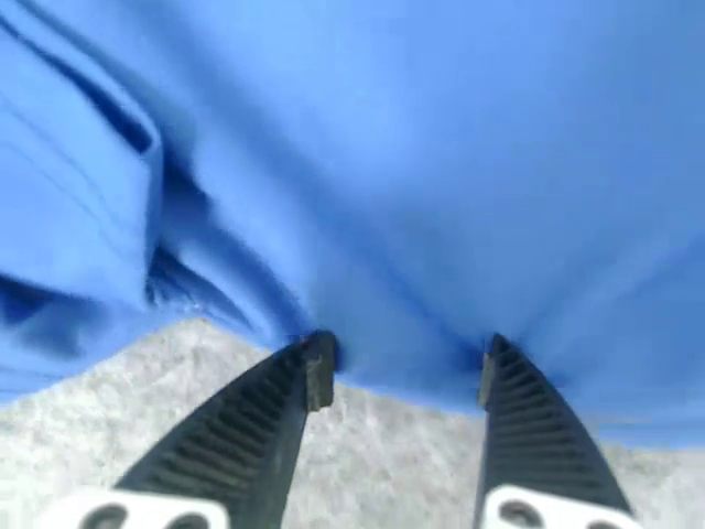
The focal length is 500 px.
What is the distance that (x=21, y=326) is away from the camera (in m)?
0.113

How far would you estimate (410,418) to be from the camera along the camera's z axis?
0.469ft

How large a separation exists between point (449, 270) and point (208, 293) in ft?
0.197

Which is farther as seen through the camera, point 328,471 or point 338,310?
point 328,471

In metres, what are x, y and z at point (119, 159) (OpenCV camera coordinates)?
(-0.051, -0.022, 0.104)

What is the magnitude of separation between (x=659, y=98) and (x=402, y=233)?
0.202ft

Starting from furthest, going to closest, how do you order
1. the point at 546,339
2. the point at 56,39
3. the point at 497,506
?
1. the point at 546,339
2. the point at 56,39
3. the point at 497,506

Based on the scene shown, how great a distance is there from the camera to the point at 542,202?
0.380 feet

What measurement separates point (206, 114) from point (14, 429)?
11.1 cm

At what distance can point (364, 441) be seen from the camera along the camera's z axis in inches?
5.77

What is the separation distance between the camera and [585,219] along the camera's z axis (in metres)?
0.118

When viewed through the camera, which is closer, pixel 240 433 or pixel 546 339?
pixel 240 433

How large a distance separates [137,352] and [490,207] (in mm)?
100

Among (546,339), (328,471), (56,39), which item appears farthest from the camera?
(328,471)

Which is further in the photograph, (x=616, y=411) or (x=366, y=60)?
(x=616, y=411)

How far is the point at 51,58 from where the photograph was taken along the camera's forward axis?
104mm

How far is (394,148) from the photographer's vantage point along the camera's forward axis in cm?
11.1

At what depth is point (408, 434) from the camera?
0.146 meters

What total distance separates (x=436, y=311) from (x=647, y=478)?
3.54 inches

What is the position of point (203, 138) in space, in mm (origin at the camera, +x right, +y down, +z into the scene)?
(-36, -28, 111)

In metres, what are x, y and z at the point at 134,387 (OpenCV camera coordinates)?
(-0.064, 0.034, 0.139)

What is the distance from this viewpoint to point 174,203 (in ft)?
0.379
